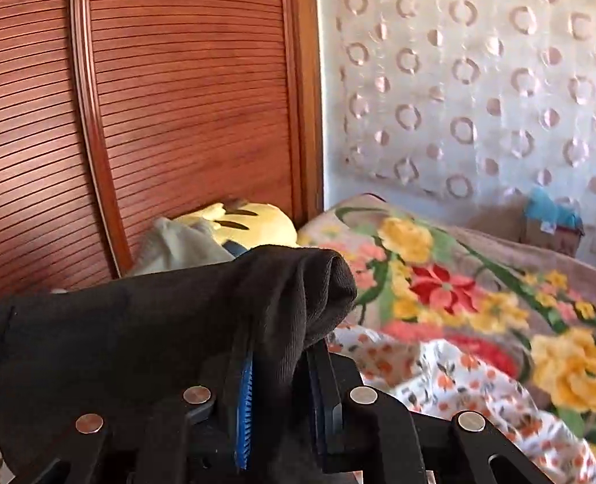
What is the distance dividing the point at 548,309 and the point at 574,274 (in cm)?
23.3

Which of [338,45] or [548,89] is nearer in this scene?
[548,89]

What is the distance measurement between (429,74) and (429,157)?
466 mm

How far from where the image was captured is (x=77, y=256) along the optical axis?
744mm

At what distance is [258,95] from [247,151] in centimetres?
18.3

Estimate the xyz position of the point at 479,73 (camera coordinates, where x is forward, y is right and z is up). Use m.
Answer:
(1.485, 0.940, 0.855)

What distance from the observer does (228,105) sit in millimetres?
950

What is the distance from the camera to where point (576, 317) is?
0.732m

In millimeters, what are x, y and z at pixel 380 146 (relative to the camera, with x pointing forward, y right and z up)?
(2023, 500, 570)

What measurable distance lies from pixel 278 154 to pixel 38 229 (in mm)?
791

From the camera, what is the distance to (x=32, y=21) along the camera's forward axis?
1.576 feet

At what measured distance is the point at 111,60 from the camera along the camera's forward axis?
642 millimetres

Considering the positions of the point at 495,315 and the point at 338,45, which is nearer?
the point at 495,315

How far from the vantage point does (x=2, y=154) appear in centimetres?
53.3

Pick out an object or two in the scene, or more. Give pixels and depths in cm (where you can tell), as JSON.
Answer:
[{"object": "floral blanket", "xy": [482, 300], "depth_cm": 85.3}, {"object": "pants", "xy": [144, 341]}]

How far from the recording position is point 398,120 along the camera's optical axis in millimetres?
1890

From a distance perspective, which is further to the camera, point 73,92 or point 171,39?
point 171,39

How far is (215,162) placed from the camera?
38.14 inches
